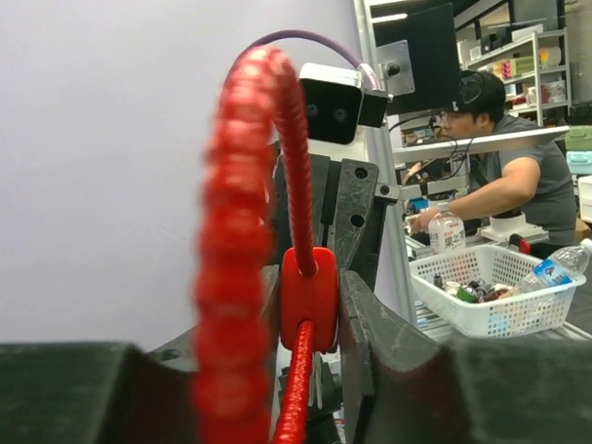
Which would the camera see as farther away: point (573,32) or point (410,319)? point (573,32)
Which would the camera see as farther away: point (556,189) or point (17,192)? point (556,189)
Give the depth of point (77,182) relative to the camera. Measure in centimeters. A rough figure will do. 82 centimetres
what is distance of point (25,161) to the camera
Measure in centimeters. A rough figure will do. 81 centimetres
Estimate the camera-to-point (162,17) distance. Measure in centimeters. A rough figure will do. 80 centimetres
